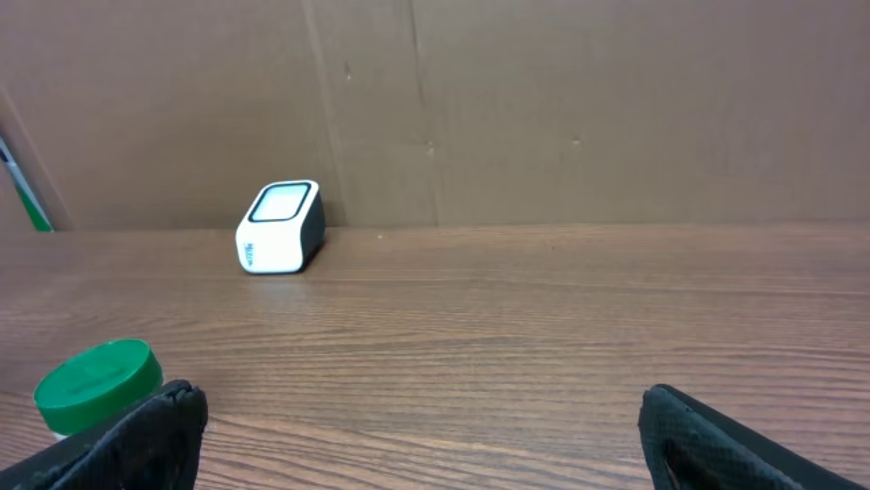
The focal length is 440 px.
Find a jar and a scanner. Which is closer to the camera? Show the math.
Jar: at (94, 385), depth ≈ 27.6 cm
Scanner: at (280, 226), depth ≈ 55.4 cm
Comparison: 27.6 < 55.4
Closer: jar
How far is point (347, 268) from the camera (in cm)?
56.3
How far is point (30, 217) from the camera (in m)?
0.91
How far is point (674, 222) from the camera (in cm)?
57.3
